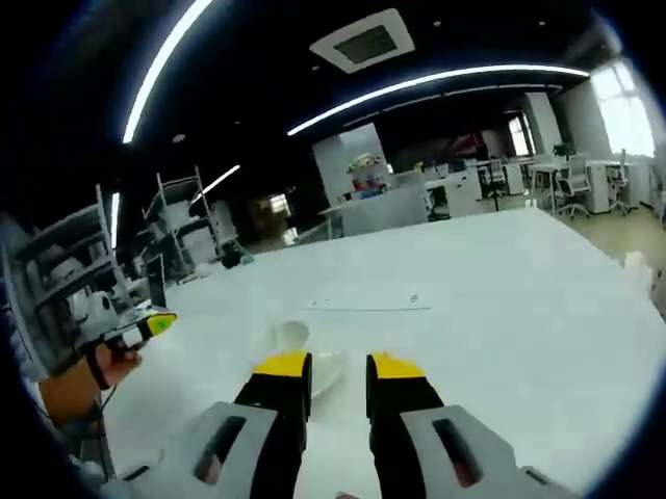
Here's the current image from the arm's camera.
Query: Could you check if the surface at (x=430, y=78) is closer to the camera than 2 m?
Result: No.
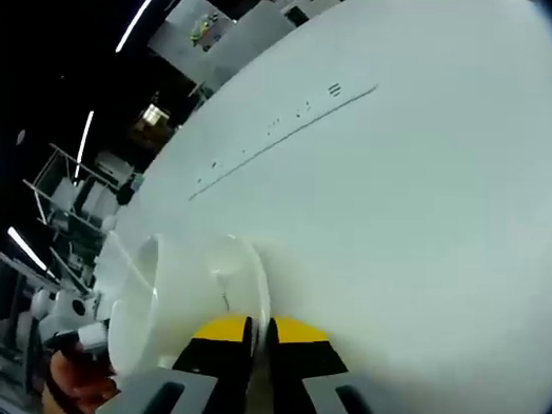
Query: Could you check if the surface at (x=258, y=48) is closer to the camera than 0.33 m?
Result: No.
